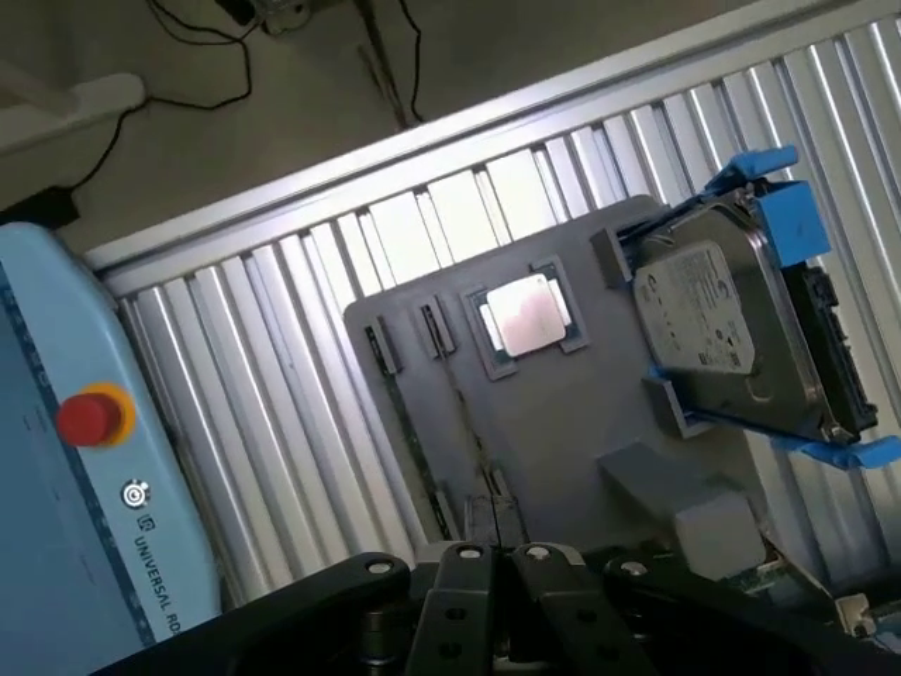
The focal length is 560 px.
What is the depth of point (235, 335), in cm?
36.0
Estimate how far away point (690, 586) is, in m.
0.095
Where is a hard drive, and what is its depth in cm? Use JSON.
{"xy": [742, 330], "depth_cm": 22.6}
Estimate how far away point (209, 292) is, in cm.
35.9
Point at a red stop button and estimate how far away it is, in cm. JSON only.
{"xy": [89, 418], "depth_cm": 29.9}
